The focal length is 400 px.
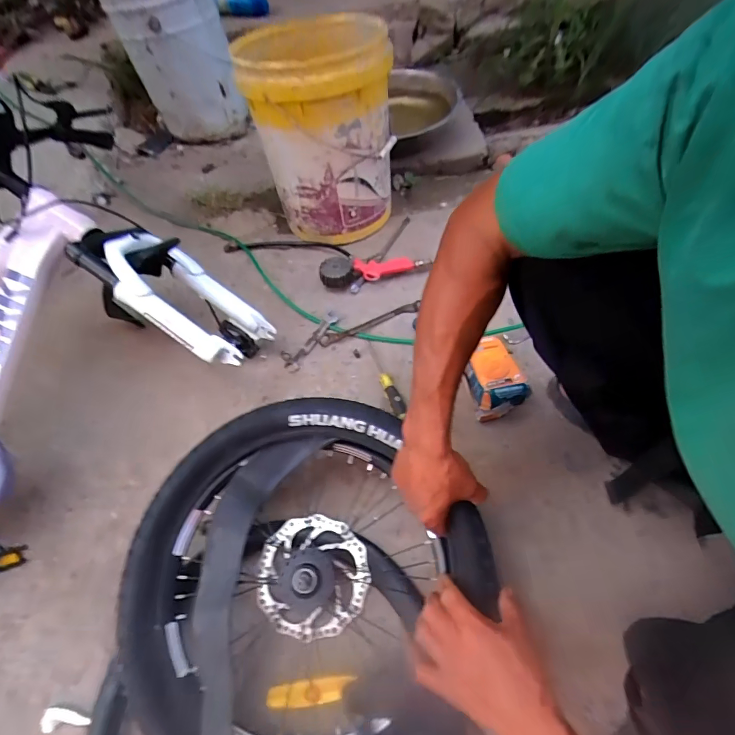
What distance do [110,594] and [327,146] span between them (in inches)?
33.14

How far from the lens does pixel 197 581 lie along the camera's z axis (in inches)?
20.48

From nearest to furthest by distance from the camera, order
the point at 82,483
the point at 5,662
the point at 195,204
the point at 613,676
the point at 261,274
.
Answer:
the point at 613,676 < the point at 5,662 < the point at 82,483 < the point at 261,274 < the point at 195,204

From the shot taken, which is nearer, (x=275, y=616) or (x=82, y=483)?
(x=275, y=616)

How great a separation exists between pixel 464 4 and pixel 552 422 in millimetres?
1301

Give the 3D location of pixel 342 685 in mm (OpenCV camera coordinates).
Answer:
(-28, 363, 462)

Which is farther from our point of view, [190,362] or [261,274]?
[261,274]

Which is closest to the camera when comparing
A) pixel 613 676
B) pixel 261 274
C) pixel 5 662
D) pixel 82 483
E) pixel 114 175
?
pixel 613 676

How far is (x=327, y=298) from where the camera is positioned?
87.8 cm

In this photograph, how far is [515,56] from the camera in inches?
54.40

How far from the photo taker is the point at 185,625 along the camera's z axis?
49.7 centimetres

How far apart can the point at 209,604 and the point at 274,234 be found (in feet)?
2.734

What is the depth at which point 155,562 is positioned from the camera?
1.659ft

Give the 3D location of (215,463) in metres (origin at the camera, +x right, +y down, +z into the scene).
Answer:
(-0.207, 0.131, 0.550)

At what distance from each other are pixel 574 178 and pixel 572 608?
55.0 cm

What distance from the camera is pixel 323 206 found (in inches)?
35.42

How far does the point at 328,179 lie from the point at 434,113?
70.7 cm

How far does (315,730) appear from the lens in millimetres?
464

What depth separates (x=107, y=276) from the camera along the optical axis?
26.06 inches

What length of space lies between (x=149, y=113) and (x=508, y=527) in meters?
1.683

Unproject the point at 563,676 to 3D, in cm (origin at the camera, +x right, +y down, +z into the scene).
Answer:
(24.4, 38.5, 50.4)

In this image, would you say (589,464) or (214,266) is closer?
(589,464)

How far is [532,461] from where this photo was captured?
65.5 centimetres
